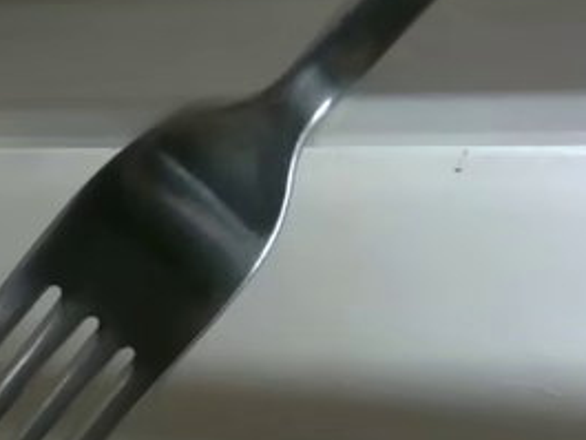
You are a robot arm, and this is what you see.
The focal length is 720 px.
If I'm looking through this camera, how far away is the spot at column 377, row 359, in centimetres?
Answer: Approximately 15.9 centimetres.
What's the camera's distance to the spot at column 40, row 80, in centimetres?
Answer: The spot at column 40, row 80 sits about 11.3 centimetres away.
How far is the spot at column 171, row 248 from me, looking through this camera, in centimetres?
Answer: 9.4 centimetres, roughly.
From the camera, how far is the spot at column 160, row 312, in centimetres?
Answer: Its depth is about 9.5 centimetres.
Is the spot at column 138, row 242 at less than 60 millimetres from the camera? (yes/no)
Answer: no
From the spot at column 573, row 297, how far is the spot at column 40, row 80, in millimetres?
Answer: 109 millimetres or so.
